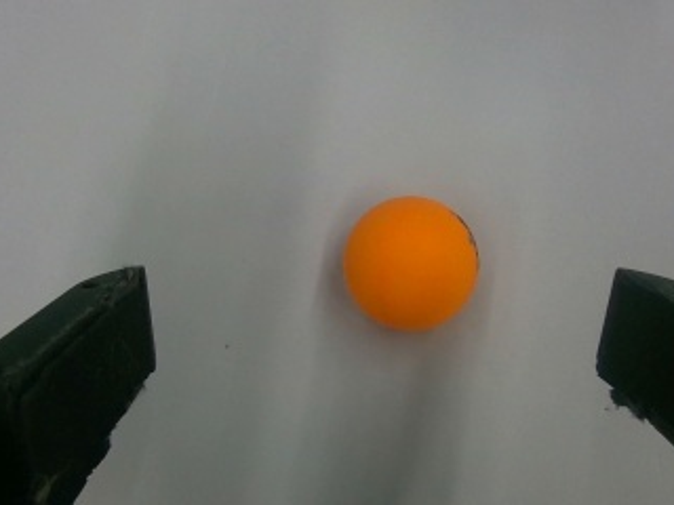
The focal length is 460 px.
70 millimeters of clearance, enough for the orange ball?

Yes

